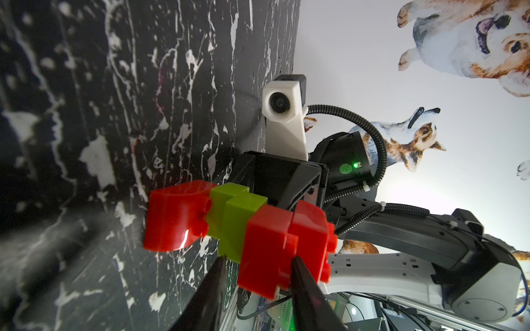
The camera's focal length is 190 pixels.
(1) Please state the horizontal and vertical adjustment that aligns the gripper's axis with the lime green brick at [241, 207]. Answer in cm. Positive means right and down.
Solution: [-0.9, -2.1]
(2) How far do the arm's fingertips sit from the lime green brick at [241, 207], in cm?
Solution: 2.9
